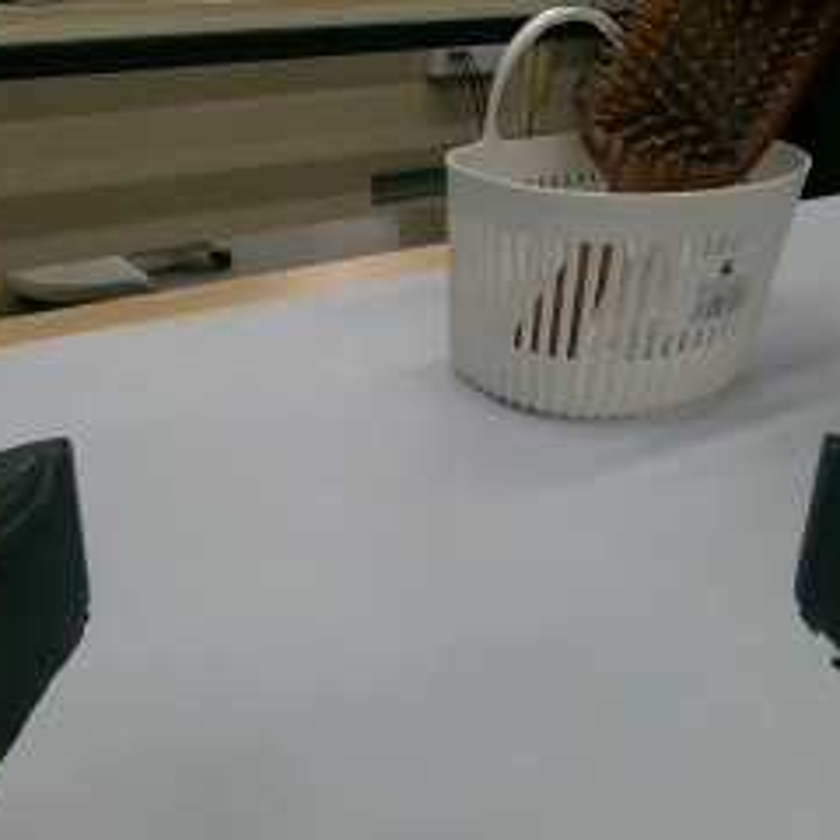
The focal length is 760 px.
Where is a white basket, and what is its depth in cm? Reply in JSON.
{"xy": [631, 355], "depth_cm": 30.7}
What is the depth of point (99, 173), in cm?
134.9
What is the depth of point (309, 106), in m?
1.443
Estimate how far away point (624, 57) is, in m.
0.322
